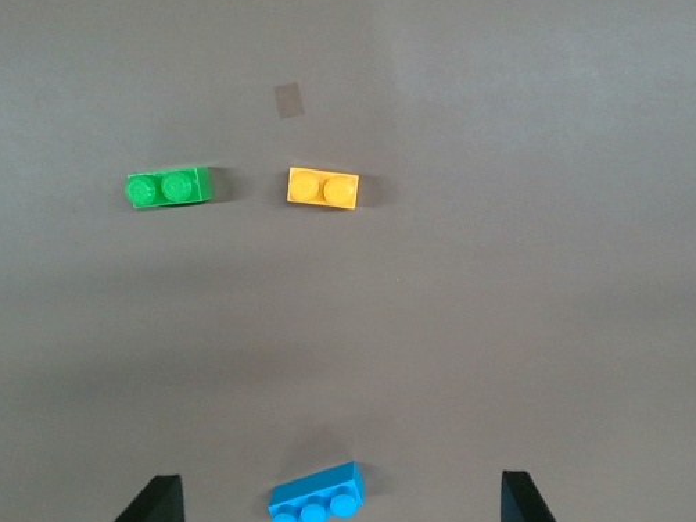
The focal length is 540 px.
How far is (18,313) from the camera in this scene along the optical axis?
22.14 inches

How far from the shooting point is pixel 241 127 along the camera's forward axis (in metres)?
0.524

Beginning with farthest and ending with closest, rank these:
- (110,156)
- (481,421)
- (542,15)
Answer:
(481,421)
(110,156)
(542,15)

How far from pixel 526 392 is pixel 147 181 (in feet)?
1.412

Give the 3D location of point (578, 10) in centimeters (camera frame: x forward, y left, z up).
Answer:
(49.4, -21.5, 23.3)

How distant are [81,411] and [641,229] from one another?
0.614 meters

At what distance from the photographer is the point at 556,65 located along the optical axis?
503 mm

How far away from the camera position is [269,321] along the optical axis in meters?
0.557

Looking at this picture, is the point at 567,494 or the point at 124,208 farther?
the point at 567,494

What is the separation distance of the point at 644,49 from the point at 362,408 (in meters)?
0.453

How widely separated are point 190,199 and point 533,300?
35.0 centimetres

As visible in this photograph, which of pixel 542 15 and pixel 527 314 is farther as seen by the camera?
pixel 527 314

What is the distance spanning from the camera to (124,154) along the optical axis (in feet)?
1.746

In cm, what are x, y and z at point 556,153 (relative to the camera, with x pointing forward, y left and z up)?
(51.8, -20.4, 10.5)

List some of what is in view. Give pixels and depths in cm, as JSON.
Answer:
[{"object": "blue brick", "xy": [316, 499], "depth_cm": 54.3}, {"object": "green brick", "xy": [171, 189], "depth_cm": 48.0}]

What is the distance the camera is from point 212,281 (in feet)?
1.810

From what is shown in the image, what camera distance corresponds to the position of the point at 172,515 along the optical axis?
14.6 centimetres

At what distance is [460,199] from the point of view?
0.529 m
